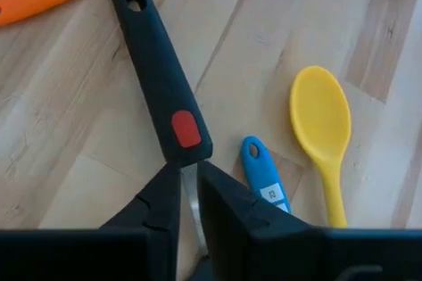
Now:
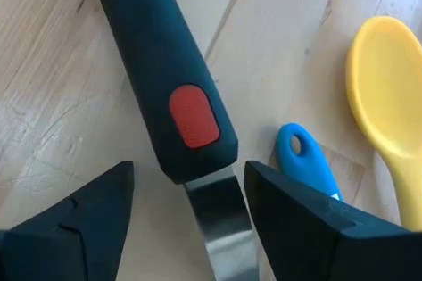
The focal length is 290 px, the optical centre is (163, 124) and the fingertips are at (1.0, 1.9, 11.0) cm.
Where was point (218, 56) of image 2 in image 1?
[204, 88]
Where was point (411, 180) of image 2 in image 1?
[331, 177]
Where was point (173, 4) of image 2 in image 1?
[174, 56]
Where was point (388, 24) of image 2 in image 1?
[317, 72]
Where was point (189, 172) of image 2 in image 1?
[182, 162]
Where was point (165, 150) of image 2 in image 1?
[167, 149]
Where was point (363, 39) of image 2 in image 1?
[300, 81]
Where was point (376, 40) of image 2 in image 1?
[309, 82]
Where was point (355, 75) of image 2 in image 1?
[294, 105]
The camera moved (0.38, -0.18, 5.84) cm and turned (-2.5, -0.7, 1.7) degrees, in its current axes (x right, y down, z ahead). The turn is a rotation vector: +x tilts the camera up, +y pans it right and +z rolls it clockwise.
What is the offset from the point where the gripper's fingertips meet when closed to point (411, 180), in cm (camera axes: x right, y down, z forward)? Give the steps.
In image 1: (331, 177)
Lens distortion: small
Without the rotation = (331, 177) rotated by (2.5, 0.7, -1.7) degrees = (336, 159)
Disparity in x = 336 - 411 = -75 px
Pixels from centre = 336 - 163 = 173 px
Depth = (focal length × move right - pixels from centre × move ahead) / disparity = (290 × 0.38 - 173 × 5.84) / (-75) = (110.2 - 1010.32) / (-75) = -900.12 / (-75) = 12.0 cm
Right of the camera ≈ 10.4 cm
Down from the camera ≈ 2.4 cm
Offset = (right, down, depth) - fingertips = (10.4, 2.4, 12.0) - (1.0, 1.9, 11.0) = (9.4, 0.5, 1.0) cm
Between the fingers? no
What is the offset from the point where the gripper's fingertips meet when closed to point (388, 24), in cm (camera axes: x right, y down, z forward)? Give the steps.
In image 1: (317, 72)
Lens distortion: small
Without the rotation = (317, 72) rotated by (2.5, 0.7, -1.7) degrees = (321, 54)
Disparity in x = 321 - 388 = -67 px
Pixels from centre = 321 - 163 = 158 px
Depth = (focal length × move right - pixels from centre × move ahead) / disparity = (290 × 0.38 - 158 × 5.84) / (-67) = (110.2 - 922.72) / (-67) = -812.52 / (-67) = 12.1 cm
Right of the camera = (x - centre x) × depth / focal length = (388 - 163) × 12.1 / 290 = 9.4 cm
Down from the camera = (y - centre y) × depth / focal length = (24 - 124) × 12.1 / 290 = -4.2 cm
Offset = (right, down, depth) - fingertips = (9.4, -4.2, 12.1) - (1.0, 1.9, 11.0) = (8.4, -6.1, 1.1) cm
Between the fingers? no
